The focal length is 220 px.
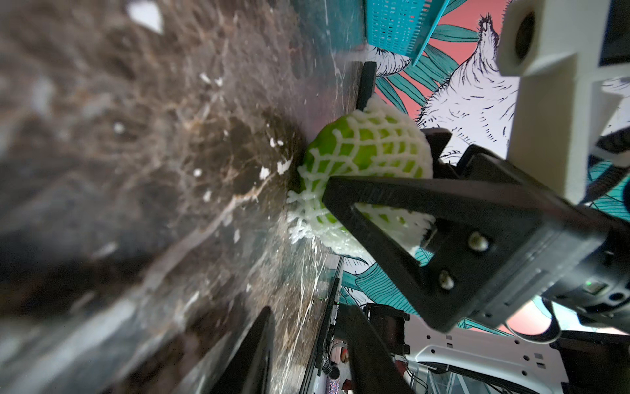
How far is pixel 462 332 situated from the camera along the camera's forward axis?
1.109 feet

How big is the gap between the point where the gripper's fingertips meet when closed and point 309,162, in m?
0.071

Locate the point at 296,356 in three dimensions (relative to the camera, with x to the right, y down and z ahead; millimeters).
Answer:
(-12, 148, 211)

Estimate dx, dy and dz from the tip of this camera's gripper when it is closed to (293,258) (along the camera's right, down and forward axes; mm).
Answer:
(-11, -7, 58)

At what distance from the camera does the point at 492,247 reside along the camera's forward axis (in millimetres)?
74

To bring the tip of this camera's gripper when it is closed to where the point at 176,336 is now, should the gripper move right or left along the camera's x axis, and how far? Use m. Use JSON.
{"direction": "left", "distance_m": 0.034}

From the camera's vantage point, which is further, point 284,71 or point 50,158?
point 284,71

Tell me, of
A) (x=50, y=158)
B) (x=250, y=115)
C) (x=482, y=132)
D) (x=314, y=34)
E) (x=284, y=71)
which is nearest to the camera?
(x=50, y=158)

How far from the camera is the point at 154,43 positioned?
4.1cm

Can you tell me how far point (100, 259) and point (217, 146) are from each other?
35 mm

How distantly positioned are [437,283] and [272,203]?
77 mm

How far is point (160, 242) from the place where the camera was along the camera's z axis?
0.159 ft

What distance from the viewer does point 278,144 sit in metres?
0.102

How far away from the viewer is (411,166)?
110 mm

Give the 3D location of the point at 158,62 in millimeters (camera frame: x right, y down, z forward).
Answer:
(-29, -23, 42)

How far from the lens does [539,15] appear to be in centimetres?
9.3

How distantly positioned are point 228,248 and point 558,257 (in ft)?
0.335

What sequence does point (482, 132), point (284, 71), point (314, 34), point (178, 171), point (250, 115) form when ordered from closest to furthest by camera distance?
point (178, 171) → point (250, 115) → point (284, 71) → point (314, 34) → point (482, 132)

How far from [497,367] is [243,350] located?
0.403 m

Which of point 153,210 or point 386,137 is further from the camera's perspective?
point 386,137

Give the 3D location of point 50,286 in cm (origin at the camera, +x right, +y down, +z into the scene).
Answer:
(-3.7, 1.3, 3.2)

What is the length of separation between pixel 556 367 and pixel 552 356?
0.038ft

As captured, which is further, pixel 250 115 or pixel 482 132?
pixel 482 132

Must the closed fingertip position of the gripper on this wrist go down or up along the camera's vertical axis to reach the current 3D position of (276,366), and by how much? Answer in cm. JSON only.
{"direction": "down", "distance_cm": 6.0}

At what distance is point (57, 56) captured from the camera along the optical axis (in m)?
0.029

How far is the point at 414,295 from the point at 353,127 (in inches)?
2.97

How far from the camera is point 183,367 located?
6.1 cm
